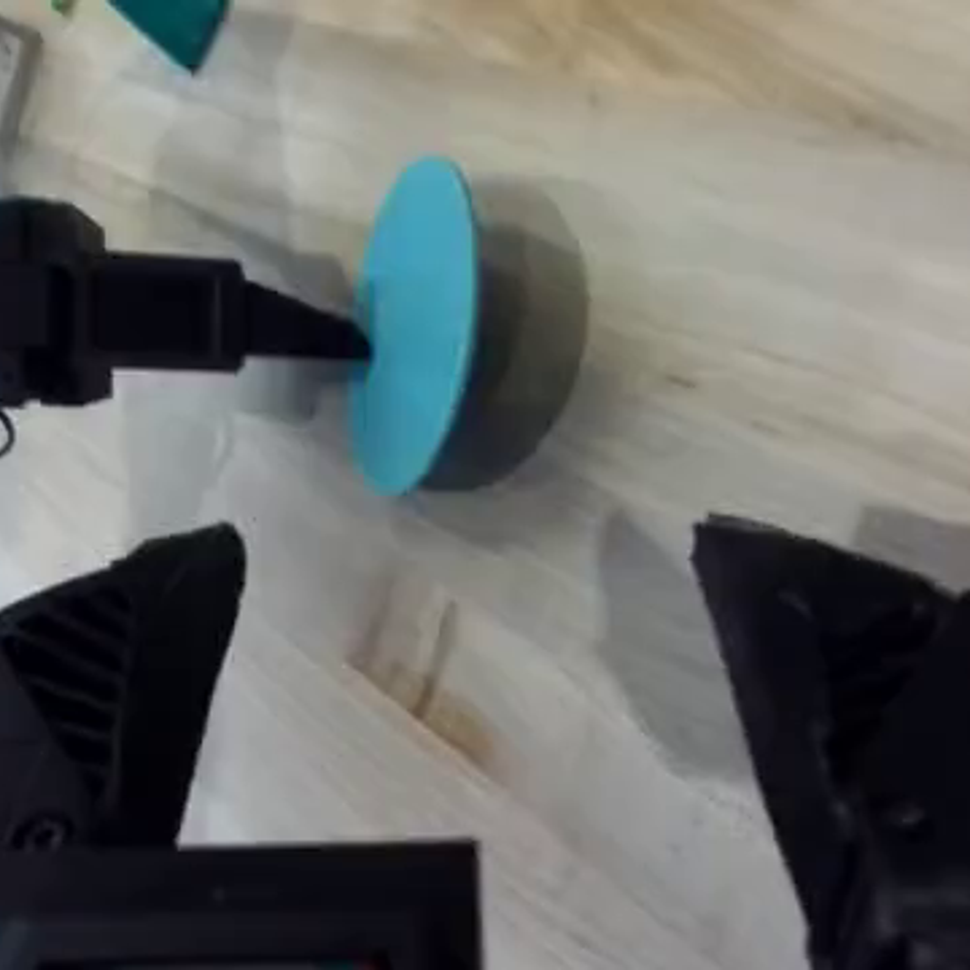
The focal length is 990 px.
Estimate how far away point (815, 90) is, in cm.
28.2
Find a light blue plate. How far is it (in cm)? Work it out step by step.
Location: (416, 305)
Opposite edges: (407, 490), (426, 159)
Size in the image = sqrt((426 - 407)^2 + (490 - 159)^2) = 332 px
Actual size ≈ 11.0 cm
Depth = focal length * actual size / size in the image = 990 * 11.0 / 332 = 32.8 cm
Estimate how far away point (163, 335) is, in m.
0.321
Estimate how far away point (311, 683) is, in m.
0.386
